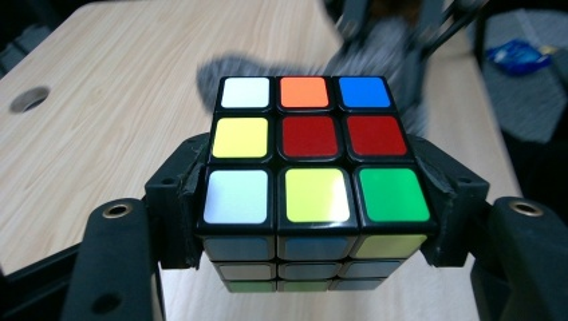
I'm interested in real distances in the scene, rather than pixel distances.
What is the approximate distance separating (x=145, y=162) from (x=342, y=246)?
24.5cm

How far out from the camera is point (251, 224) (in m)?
0.072

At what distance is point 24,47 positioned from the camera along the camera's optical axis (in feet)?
5.240

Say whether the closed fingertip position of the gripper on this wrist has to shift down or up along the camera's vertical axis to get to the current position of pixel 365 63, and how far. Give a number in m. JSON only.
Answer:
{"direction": "up", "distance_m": 0.047}

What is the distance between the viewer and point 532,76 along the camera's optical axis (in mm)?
1224

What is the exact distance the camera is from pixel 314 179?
8.0cm

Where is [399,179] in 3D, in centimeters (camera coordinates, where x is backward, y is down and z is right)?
(-8.0, 0.5, 3.2)

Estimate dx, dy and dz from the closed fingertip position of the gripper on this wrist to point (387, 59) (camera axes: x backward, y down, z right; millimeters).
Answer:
(-20, -48, 37)

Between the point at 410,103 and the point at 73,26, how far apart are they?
1.859ft

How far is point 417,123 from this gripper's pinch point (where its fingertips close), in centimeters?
6.5

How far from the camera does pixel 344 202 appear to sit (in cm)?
7.6

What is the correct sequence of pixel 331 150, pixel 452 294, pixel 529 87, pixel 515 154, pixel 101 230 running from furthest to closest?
pixel 529 87 > pixel 515 154 > pixel 452 294 > pixel 331 150 > pixel 101 230

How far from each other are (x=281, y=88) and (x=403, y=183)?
0.050 meters

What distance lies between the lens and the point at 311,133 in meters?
0.089

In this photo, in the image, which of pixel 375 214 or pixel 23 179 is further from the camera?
pixel 23 179

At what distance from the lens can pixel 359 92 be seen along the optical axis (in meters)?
0.098

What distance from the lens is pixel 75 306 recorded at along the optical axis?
4.7 cm

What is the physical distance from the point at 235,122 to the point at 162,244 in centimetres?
4.1

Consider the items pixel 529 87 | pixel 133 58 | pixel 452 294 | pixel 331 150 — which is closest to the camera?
pixel 331 150

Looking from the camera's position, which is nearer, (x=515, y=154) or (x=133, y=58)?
(x=515, y=154)

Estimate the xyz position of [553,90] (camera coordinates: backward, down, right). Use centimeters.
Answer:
(-116.4, -28.5, 108.7)

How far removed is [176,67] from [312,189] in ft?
1.106

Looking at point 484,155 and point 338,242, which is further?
point 484,155

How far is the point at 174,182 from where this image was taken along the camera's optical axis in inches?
2.90

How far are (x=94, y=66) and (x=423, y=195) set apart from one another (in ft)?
1.478

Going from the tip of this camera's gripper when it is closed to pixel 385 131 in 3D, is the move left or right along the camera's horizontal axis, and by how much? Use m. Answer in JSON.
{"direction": "right", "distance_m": 0.021}

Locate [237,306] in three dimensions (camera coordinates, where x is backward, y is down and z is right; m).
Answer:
(-0.187, 0.094, -0.030)
